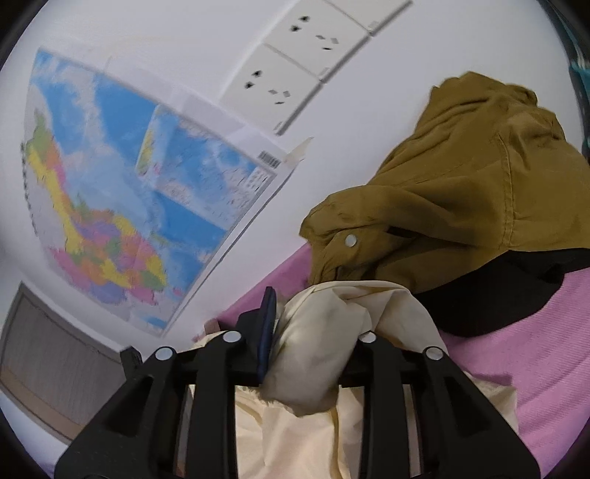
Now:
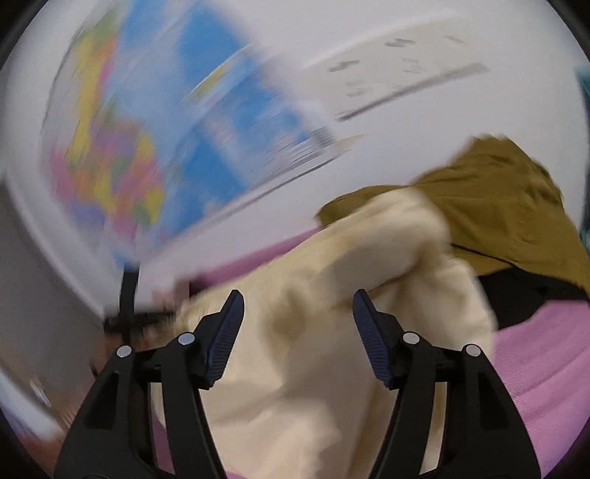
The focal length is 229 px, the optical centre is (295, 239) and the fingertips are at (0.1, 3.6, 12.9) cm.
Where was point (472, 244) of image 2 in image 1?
[456, 237]
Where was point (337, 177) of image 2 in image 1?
[302, 191]
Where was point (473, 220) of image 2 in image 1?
[450, 209]
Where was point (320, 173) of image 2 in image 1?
[285, 192]
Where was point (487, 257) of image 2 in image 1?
[476, 248]
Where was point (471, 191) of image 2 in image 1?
[443, 162]
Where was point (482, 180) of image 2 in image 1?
[454, 140]
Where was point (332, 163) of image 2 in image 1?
[291, 179]
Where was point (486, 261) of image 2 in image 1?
[475, 253]
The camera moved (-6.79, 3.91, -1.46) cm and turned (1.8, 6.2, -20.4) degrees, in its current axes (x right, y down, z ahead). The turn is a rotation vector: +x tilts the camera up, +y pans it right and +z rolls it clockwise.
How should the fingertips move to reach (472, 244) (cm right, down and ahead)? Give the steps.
In image 1: (456, 237)
Lens distortion: too large to triangulate
Depth: about 16.8 cm
Right of the camera: about 16.8 cm
Down from the camera: about 0.4 cm
From the fingertips = (right, down, depth) - fingertips = (16.8, 0.4, 16.8) - (0.1, 3.6, 12.9) = (16.7, -3.2, 3.9) cm
Between the fingers? no
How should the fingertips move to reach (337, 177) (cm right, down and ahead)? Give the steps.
In image 1: (302, 191)
Lens distortion: small
Without the rotation = (302, 191) rotated by (-1.8, -6.2, 20.4) degrees = (293, 199)
Parallax in x = 293 - 337 = -44 px
Pixels from centre = 293 - 295 = -2 px
Depth = (focal length * move right - pixels from centre * move ahead) / parallax = (229 * (-6.79) - (-2) * (-1.46)) / (-44) = (-1554.91 - 2.92) / (-44) = -1557.83 / (-44) = 35.4 cm
Right of the camera: about 6.8 cm
Down from the camera: about -10.1 cm
From the fingertips = (right, down, depth) - fingertips = (6.8, -10.1, 35.4) - (0.1, 3.6, 12.9) = (6.7, -13.7, 22.5) cm
Between the fingers? no
